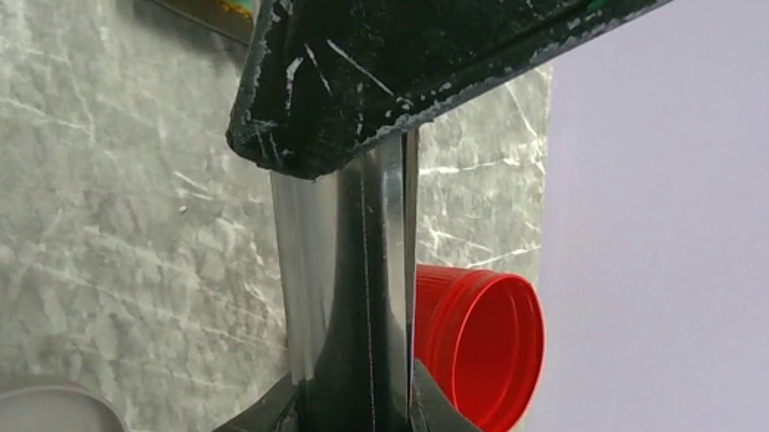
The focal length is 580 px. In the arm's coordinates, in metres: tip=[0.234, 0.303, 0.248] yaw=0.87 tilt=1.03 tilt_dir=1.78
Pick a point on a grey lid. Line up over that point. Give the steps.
Grey lid: pixel (42, 423)
Where the gripper would land: (61, 290)
Offset right in the image ~ -0.018 m
Offset up in the image ~ -0.069 m
Image right, in the arm's axes = (cos(yaw), sin(yaw)) = (cos(0.87), sin(0.87)) = (0.645, 0.764)
Image up, in the arm's axes = (-sin(yaw), cos(yaw)) = (-0.764, 0.645)
Move = offset right * image right + offset up * image up = -0.018 * (0.645, 0.764) + (-0.069) * (-0.764, 0.645) = (0.041, -0.058) m
Target = tip + move = (0.234, 0.303) + (0.041, -0.058) = (0.275, 0.245) m
Length of the move = sqrt(0.041**2 + (-0.058)**2) = 0.071 m
Lined up already (within 0.02 m)? 0.071 >= 0.02, so no
